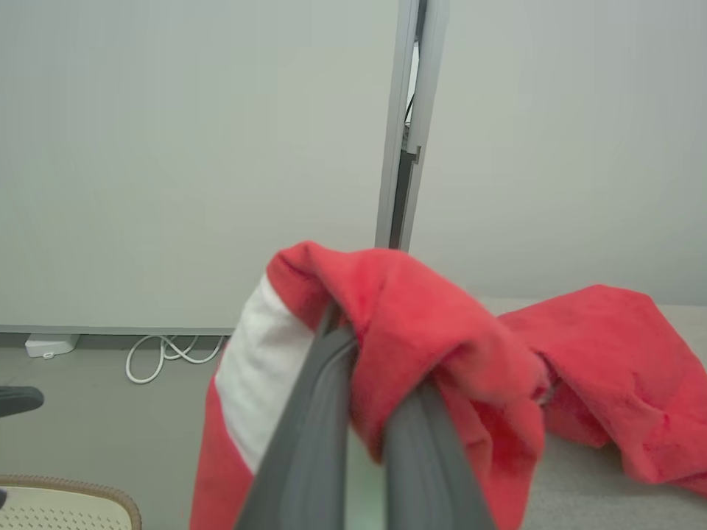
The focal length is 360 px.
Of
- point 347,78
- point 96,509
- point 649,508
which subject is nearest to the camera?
point 649,508

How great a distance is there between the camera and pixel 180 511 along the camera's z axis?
1.803 feet

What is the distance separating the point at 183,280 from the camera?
0.761m

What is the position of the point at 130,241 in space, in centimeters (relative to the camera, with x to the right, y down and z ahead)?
(-43.5, -4.7, 71.3)

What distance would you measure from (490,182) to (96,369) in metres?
0.926

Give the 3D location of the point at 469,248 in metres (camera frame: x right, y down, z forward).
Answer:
(0.249, -0.036, 0.765)

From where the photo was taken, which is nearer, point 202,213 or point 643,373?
point 643,373

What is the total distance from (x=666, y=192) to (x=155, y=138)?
1023 mm

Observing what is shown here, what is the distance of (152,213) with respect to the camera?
69.1 cm

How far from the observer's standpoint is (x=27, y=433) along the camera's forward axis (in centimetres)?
64.4

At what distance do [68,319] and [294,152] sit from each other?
2.022 ft

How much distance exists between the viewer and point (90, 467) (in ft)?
1.969

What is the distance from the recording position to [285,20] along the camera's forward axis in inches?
22.15

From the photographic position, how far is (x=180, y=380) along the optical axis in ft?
2.573

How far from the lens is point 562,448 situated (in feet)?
0.853

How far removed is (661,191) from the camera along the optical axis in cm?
72.1

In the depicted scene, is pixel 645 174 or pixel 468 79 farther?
pixel 645 174

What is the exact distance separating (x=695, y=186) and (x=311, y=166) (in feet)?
2.687

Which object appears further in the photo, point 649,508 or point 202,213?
point 202,213

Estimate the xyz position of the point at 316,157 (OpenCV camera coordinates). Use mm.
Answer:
(-69, -198, 662)

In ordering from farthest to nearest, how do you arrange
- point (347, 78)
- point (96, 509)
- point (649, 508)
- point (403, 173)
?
point (403, 173) > point (347, 78) > point (96, 509) > point (649, 508)

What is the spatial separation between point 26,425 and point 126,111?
0.599 meters

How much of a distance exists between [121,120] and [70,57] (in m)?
0.113
